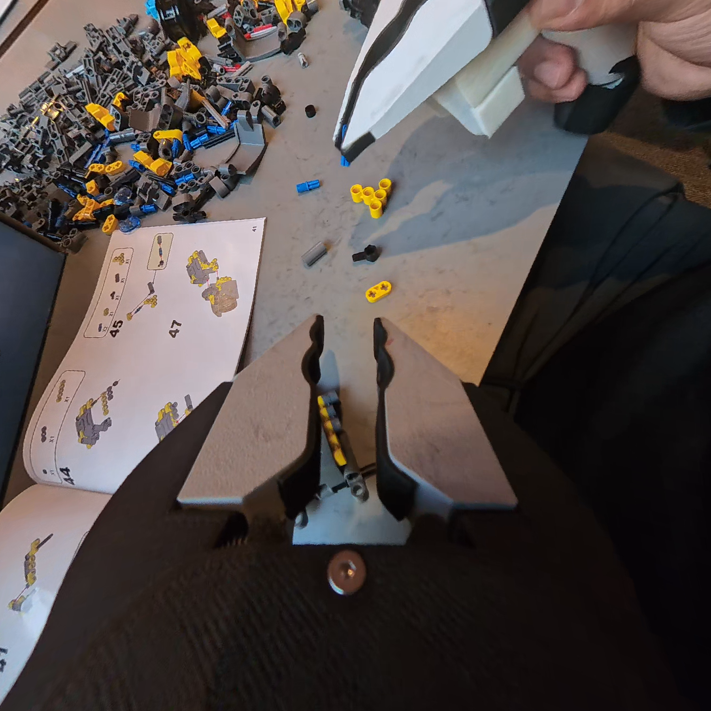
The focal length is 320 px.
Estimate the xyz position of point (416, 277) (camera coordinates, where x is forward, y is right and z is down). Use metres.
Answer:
(0.185, 0.036, -0.045)

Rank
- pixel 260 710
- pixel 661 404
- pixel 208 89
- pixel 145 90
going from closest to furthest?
1. pixel 260 710
2. pixel 661 404
3. pixel 208 89
4. pixel 145 90

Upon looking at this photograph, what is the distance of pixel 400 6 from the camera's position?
0.121m

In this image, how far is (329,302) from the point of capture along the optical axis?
0.629 ft

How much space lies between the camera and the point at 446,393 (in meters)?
0.091

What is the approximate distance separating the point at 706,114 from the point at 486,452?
0.224m

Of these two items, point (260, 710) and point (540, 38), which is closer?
point (260, 710)

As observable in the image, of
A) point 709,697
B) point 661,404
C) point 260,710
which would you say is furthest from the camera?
point 661,404

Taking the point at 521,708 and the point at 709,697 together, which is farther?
the point at 709,697

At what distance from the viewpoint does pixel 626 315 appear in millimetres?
190

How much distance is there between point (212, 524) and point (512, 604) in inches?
2.03

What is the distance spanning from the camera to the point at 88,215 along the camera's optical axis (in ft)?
0.787

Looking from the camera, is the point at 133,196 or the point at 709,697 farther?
the point at 133,196

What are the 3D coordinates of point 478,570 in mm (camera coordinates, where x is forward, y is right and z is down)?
(51, 19, 34)

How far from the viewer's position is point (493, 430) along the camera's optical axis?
80mm

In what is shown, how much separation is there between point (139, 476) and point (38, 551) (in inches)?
6.76

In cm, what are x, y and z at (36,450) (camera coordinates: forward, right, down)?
(18.5, -18.8, 5.6)

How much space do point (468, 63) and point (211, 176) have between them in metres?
0.184

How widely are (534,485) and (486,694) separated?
0.038 metres

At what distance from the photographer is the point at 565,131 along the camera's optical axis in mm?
190

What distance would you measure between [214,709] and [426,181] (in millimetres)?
230

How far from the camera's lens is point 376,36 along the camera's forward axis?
0.126 m

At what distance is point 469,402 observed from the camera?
0.087 m
